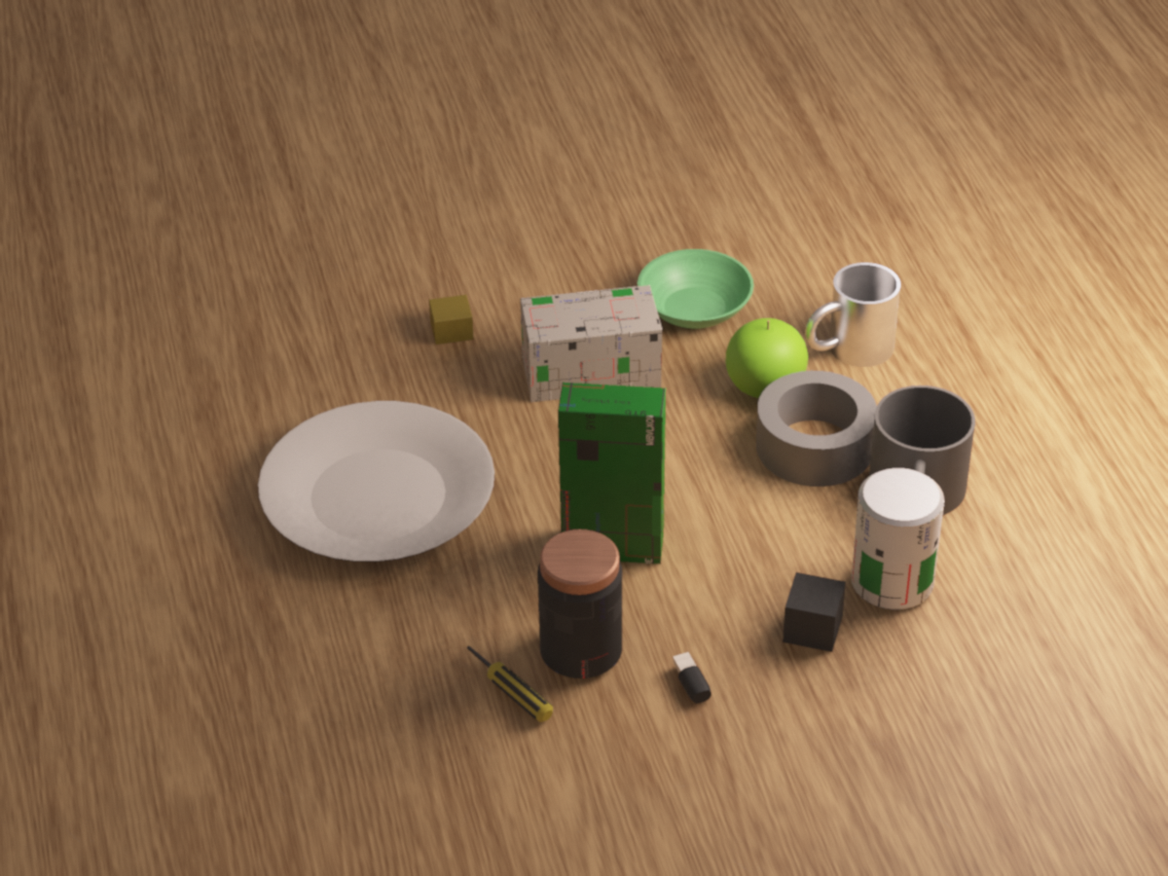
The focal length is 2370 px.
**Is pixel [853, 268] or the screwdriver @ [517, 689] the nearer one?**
The screwdriver @ [517, 689], by the look of it.

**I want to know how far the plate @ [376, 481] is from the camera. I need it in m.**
2.2 m, roughly.

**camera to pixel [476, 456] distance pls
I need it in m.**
2.2 m.

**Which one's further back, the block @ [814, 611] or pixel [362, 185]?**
Probably pixel [362, 185].

